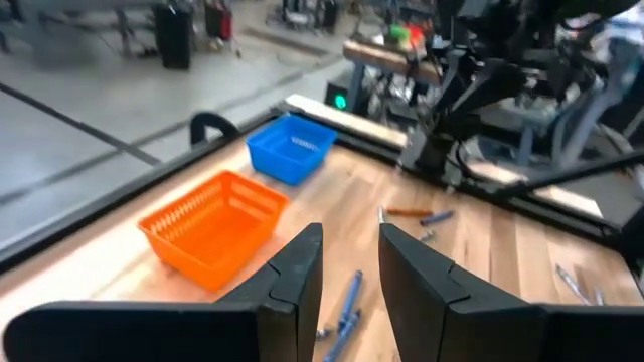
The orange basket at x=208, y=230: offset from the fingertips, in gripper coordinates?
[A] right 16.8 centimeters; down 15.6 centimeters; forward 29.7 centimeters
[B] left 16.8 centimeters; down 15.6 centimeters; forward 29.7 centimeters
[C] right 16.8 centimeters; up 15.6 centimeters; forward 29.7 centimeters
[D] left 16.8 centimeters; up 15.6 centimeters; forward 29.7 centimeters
[B] left 16.8 centimeters; down 15.6 centimeters; forward 29.7 centimeters
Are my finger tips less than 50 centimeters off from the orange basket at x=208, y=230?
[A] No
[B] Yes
[B] Yes
